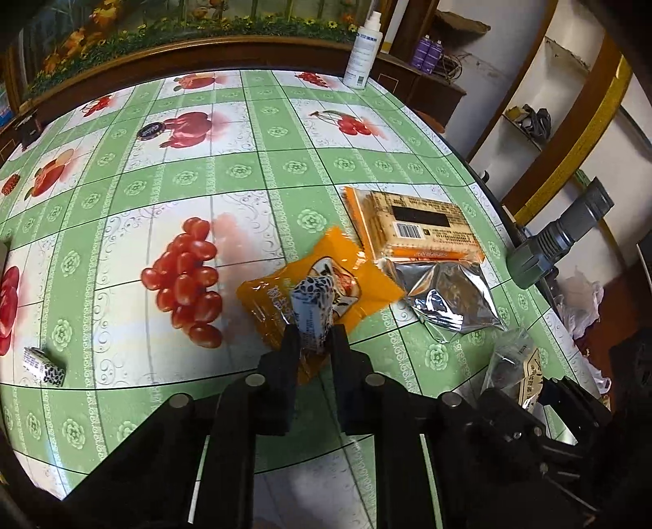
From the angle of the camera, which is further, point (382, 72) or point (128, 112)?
point (382, 72)

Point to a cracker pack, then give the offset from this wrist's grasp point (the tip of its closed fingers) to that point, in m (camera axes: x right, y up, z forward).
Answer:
[416, 228], offset (0.080, 0.065, 0.052)

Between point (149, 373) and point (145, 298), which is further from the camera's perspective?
point (145, 298)

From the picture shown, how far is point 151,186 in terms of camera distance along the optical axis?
0.582ft

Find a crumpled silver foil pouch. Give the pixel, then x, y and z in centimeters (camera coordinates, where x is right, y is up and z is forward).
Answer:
[452, 301], at (9.5, -2.4, 15.3)

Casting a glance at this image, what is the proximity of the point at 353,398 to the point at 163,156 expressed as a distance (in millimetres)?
255

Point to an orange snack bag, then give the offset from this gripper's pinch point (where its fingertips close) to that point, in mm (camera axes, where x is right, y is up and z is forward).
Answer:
[367,281], offset (34, 26, 24)

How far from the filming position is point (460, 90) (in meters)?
0.986

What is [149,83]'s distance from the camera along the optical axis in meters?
0.295

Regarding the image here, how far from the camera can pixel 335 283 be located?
5.86 inches

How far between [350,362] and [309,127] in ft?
0.879

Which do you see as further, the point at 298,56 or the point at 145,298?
the point at 298,56

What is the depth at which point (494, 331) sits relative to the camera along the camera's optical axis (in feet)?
0.565

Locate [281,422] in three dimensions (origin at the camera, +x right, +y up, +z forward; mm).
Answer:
(-10, -47, 65)

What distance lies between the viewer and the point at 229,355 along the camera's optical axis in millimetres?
128

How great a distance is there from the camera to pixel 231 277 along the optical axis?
153mm

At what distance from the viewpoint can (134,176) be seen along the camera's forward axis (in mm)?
180

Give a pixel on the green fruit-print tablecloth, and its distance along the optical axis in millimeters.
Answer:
(285, 163), 221 millimeters

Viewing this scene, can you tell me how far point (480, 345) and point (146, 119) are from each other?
446mm

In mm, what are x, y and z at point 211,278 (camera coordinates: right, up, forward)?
(-64, -7, 149)

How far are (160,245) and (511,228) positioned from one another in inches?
14.78

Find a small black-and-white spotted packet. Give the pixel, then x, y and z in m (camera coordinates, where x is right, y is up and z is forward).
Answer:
(312,311), at (-0.001, -0.020, 0.111)
